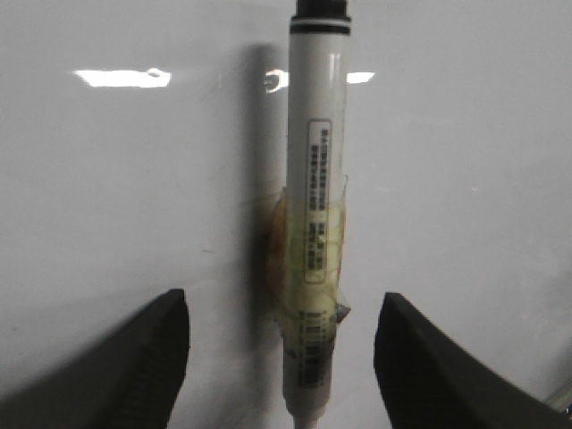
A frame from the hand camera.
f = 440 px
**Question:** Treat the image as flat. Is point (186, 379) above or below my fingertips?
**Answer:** Below.

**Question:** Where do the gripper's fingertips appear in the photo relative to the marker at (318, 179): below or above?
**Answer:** Below.

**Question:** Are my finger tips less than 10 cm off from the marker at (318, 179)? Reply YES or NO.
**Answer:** YES.

